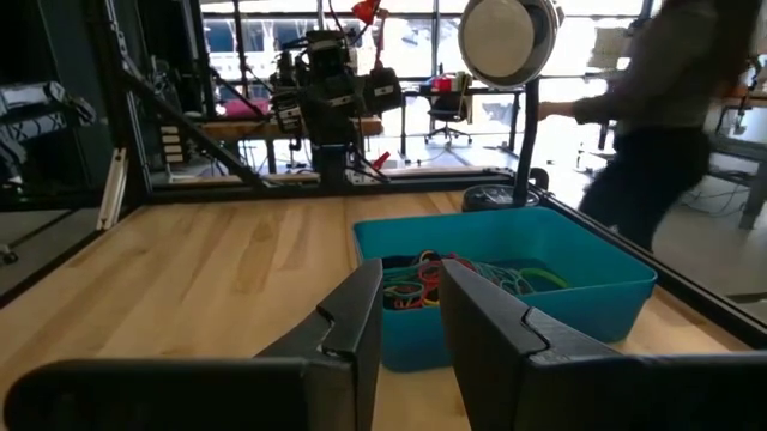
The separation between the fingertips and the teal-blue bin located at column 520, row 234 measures 0.430 m.
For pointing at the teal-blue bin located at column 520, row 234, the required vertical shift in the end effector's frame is down.
